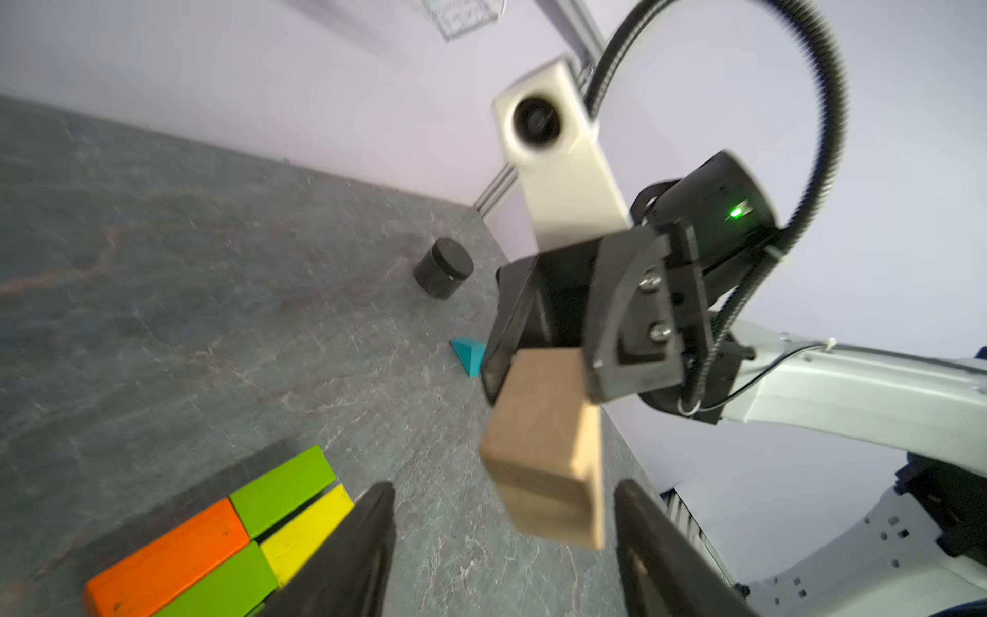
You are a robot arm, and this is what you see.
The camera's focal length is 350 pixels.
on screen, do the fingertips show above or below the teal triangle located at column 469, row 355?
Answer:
below
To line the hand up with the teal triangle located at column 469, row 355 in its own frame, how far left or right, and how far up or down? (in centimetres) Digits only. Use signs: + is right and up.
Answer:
[-4, -18]
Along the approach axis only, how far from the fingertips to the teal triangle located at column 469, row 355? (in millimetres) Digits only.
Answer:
329
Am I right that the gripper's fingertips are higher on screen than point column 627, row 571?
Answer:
yes
